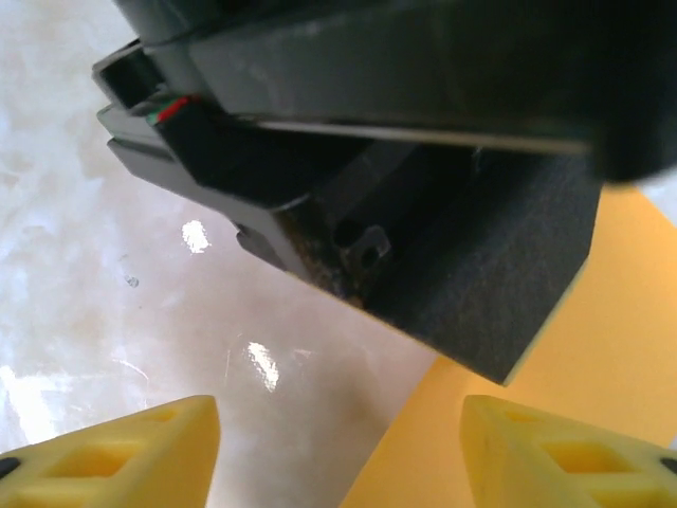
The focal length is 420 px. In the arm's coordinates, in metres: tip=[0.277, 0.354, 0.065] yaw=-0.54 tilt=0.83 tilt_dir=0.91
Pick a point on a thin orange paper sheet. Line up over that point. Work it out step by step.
Thin orange paper sheet: pixel (600, 367)
Going straight down, the gripper lands at: (318, 417)
Offset right in the picture ~ 0.113 m
Offset up in the picture ~ 0.018 m
Picture right, in the arm's axes = (cos(yaw), sin(yaw)) = (cos(-0.54), sin(-0.54)) = (0.858, -0.514)
Picture up, in the arm's axes = (-sin(yaw), cos(yaw)) = (0.514, 0.858)
Move = offset right * picture right + offset up * picture up = 0.113 * (0.858, -0.514) + 0.018 * (0.514, 0.858) = (0.106, -0.043) m
Goal = tip + move = (0.277, 0.354) + (0.106, -0.043) = (0.383, 0.311) m
Length of the move = sqrt(0.106**2 + (-0.043)**2) = 0.114 m
Lined up before the move (within 0.02 m)? 0.114 >= 0.02, so no
